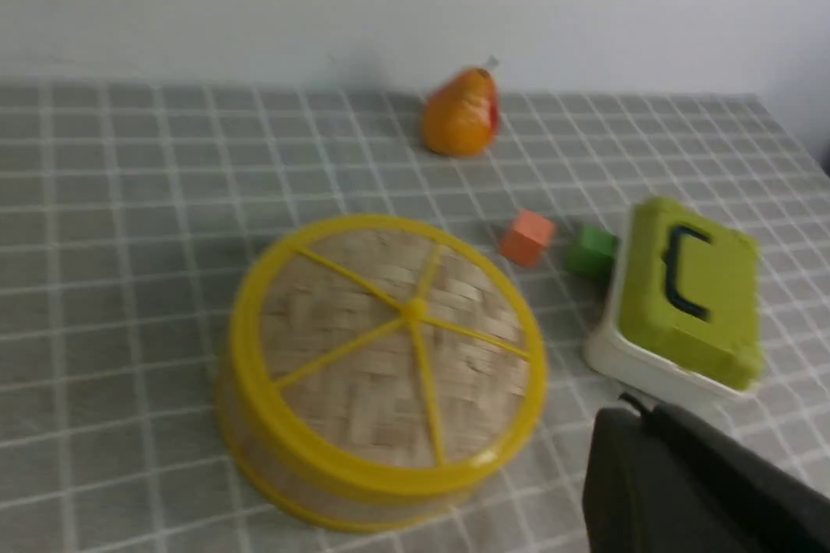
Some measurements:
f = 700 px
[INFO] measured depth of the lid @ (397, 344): 44 centimetres
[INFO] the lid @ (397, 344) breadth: 21 centimetres
